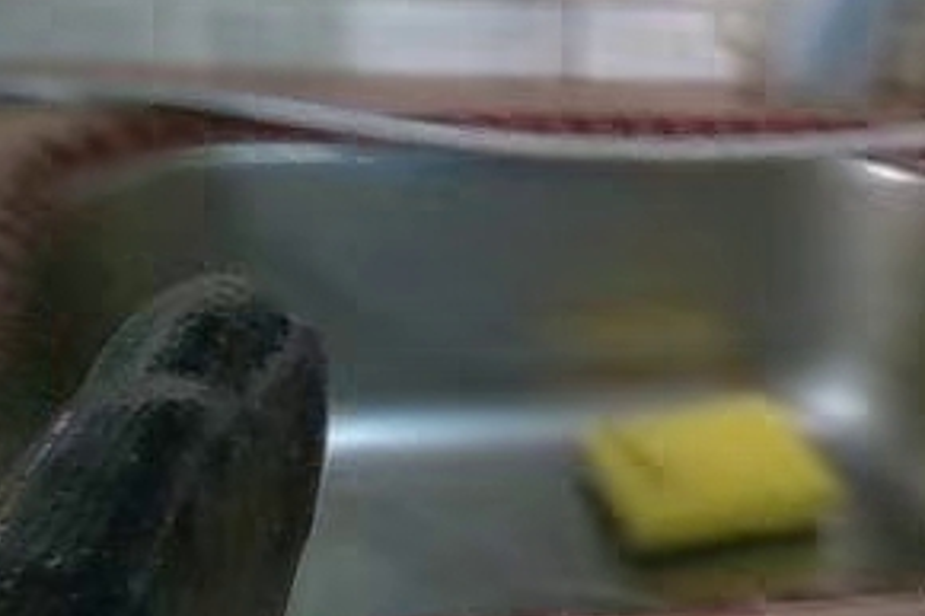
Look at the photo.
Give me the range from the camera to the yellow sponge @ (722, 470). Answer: That's 55.5 centimetres.
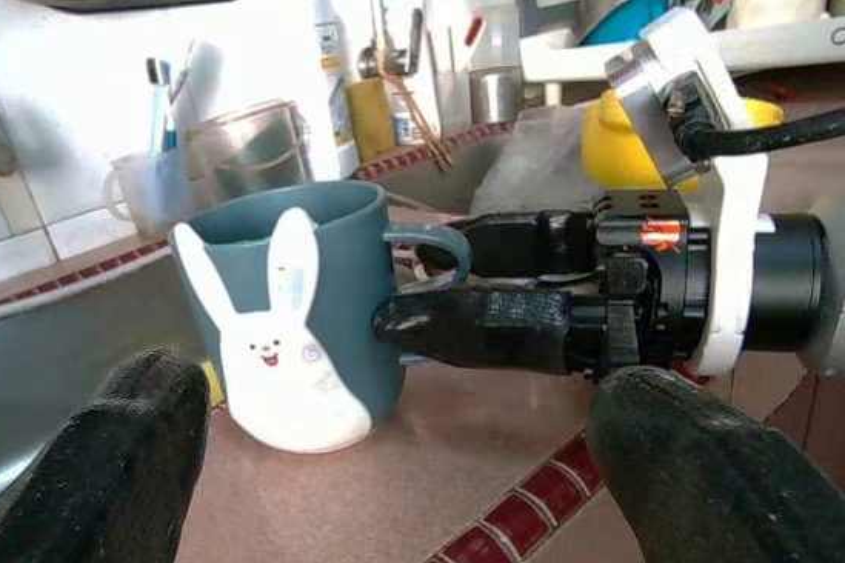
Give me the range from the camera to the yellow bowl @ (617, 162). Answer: That's 36.5 centimetres.
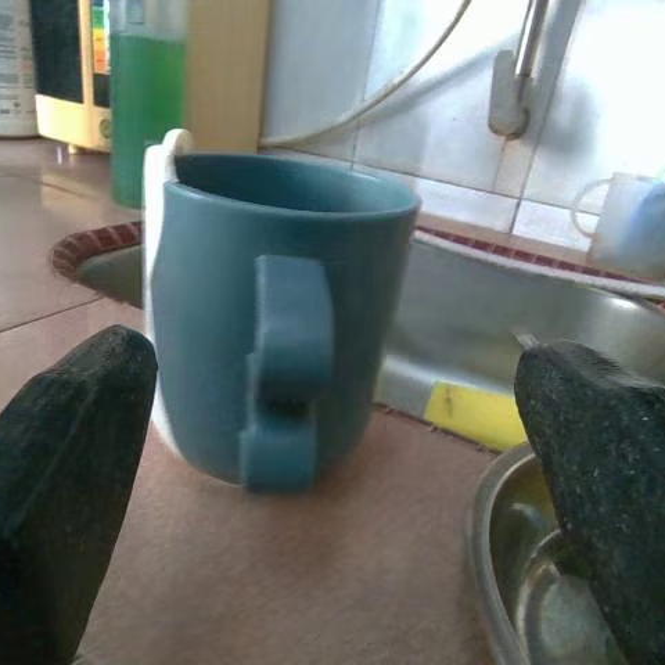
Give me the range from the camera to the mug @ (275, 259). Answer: That's 12.8 centimetres.
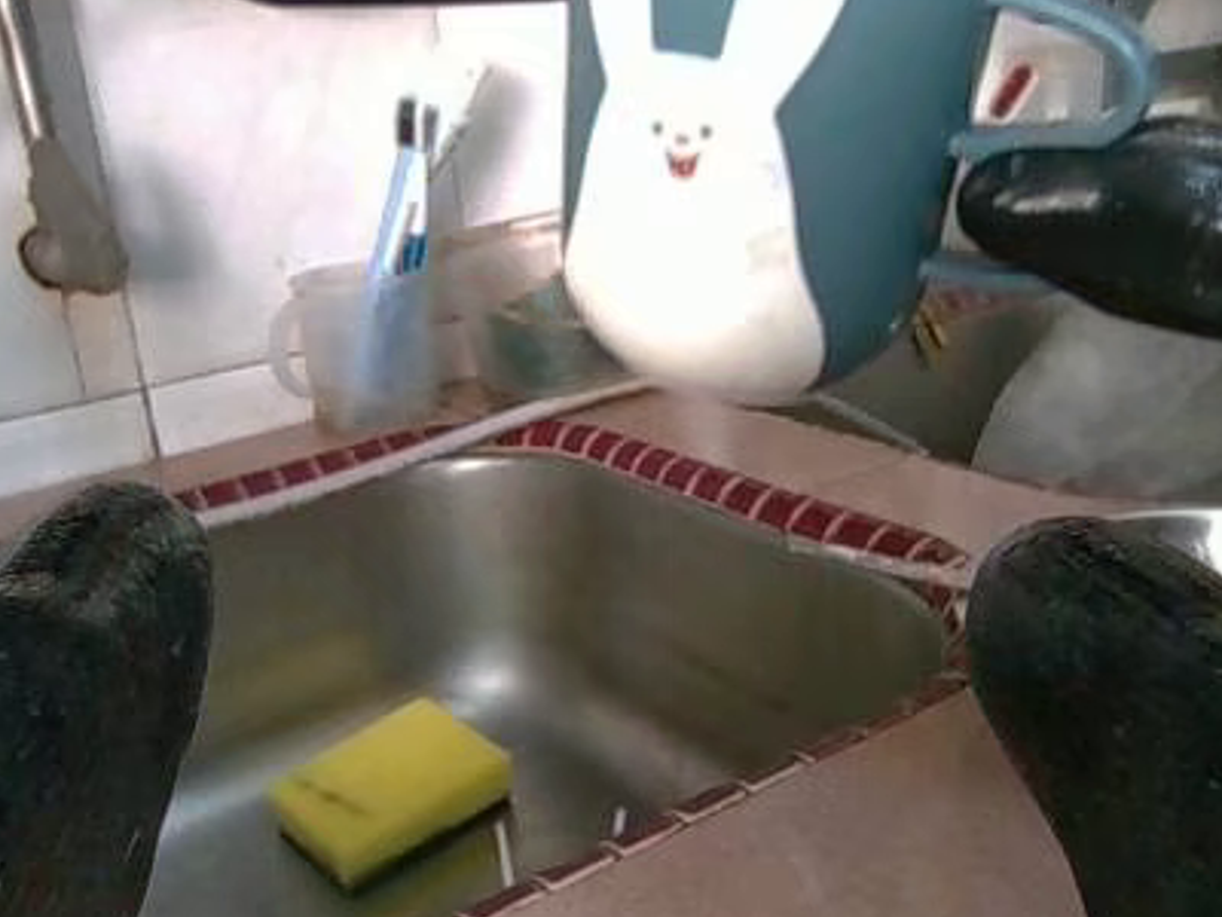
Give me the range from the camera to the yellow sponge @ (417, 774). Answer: That's 56.4 centimetres.
